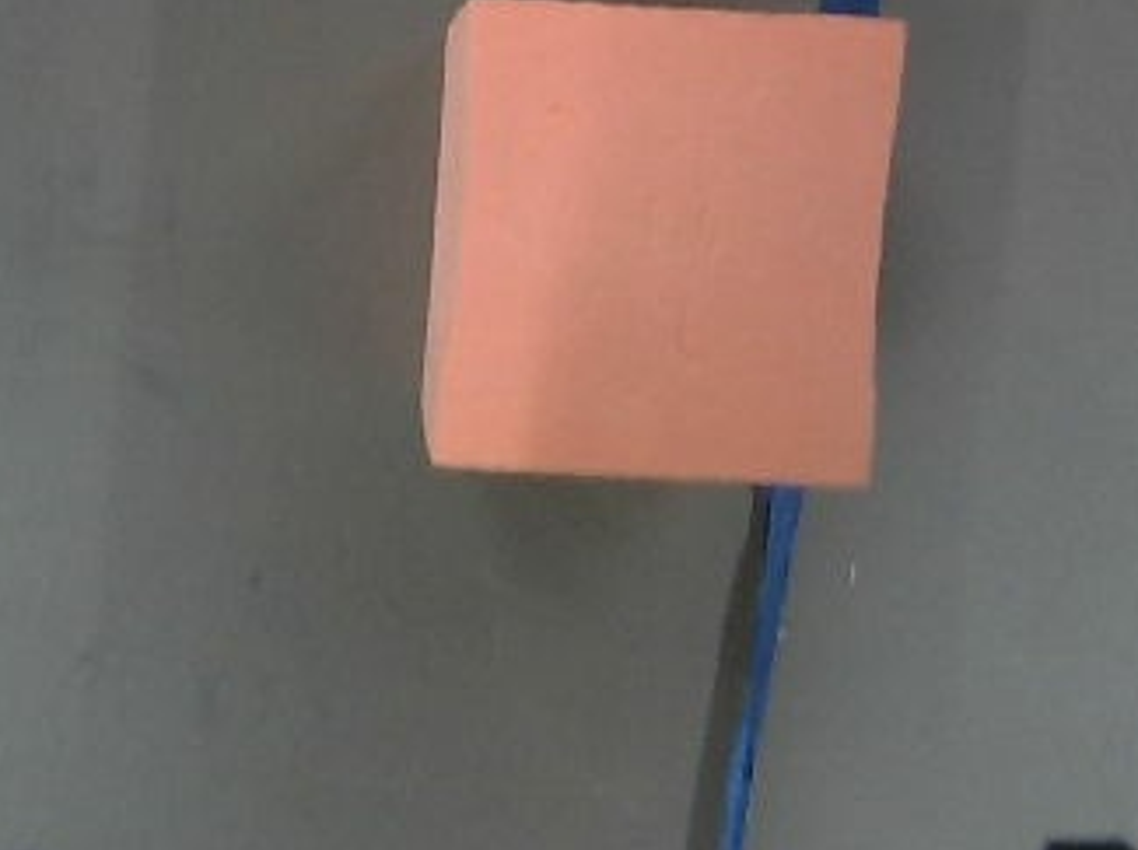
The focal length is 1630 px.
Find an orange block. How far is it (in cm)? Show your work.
Position in the image: (660, 176)
Edge pixels: (646, 476), (676, 12)
Size in the image = sqrt((676 - 646)**2 + (476 - 12)**2) = 465 px
Real size ~ 6.1 cm
Distance = focal length * real size / size in the image = 1630 * 6.1 / 465 = 21.4 cm
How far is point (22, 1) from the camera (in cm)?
26.6
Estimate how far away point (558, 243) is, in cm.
21.4
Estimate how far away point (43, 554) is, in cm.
27.5
